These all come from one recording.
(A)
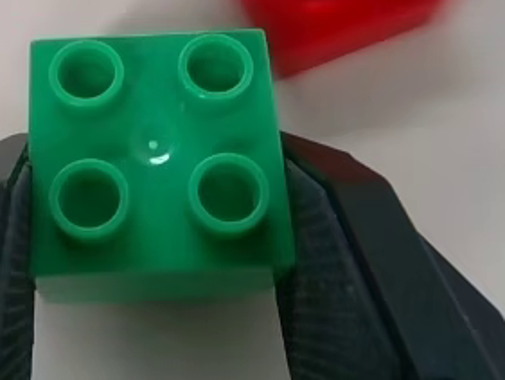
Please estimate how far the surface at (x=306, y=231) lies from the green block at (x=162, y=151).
approximately 1.9 cm
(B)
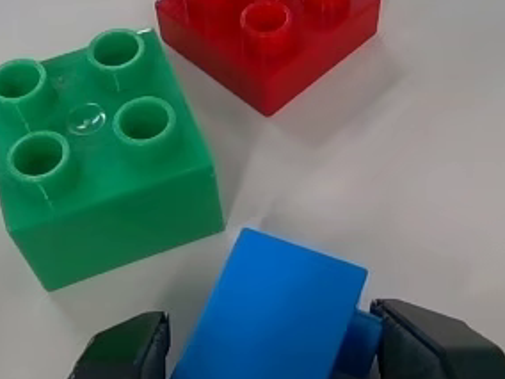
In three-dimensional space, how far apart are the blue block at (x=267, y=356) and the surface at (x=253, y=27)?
approximately 6.7 cm
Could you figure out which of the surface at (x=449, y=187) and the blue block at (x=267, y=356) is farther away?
the surface at (x=449, y=187)
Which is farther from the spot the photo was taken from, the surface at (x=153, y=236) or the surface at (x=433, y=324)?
the surface at (x=153, y=236)
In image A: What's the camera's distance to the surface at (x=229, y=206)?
approximately 8.4 cm
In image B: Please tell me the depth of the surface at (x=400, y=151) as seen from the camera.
approximately 12.8 cm
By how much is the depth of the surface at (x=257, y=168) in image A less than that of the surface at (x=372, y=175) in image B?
4.3 cm
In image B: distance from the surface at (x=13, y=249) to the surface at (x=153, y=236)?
approximately 2.7 cm
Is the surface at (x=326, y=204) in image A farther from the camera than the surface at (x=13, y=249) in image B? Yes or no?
no
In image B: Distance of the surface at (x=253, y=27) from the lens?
approximately 13.2 cm
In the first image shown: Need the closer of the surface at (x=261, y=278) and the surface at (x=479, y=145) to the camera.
the surface at (x=261, y=278)
